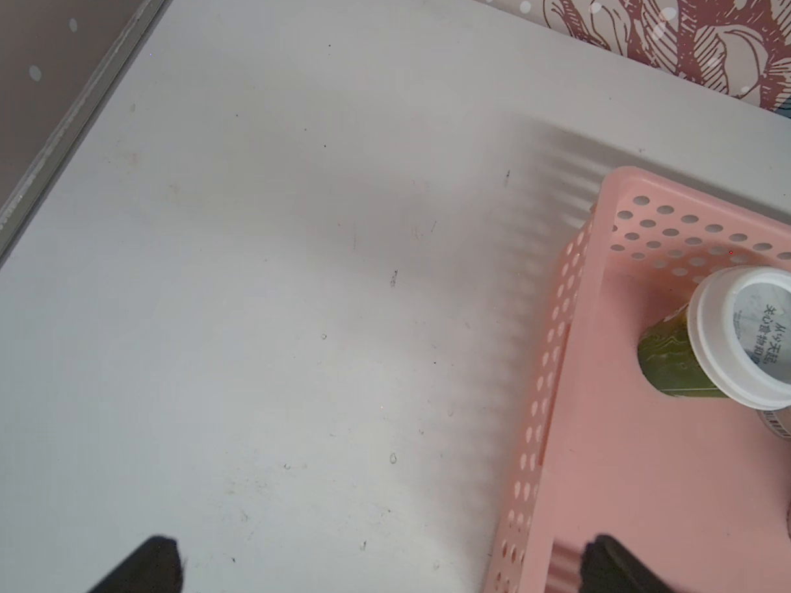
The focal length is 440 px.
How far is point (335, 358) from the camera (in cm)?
28.3
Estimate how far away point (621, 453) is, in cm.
27.9
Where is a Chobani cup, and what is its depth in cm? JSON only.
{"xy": [747, 344], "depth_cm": 22.9}
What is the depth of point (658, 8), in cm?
34.6
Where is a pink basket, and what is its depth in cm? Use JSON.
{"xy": [673, 474], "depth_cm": 27.9}
